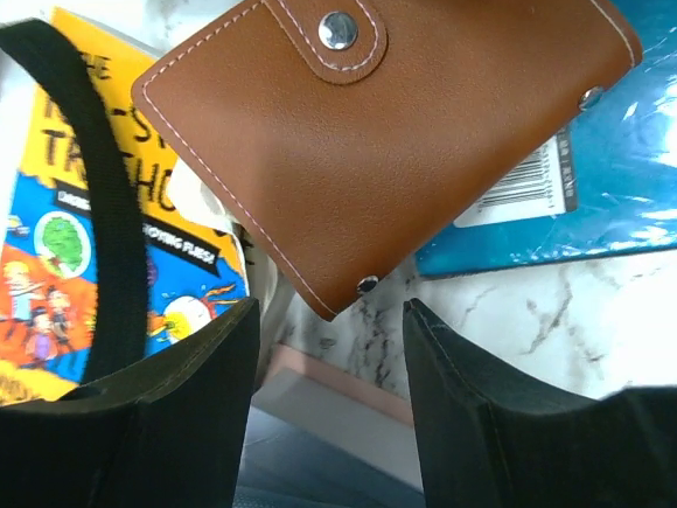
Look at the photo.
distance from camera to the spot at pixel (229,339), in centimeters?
11.0 cm

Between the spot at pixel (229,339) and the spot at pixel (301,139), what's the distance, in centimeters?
5.2 cm

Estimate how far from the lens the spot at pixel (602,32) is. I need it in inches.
4.2 in

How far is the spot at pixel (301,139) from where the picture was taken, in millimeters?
113 mm

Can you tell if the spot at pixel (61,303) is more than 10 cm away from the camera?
Yes

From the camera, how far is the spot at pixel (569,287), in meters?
0.156 m

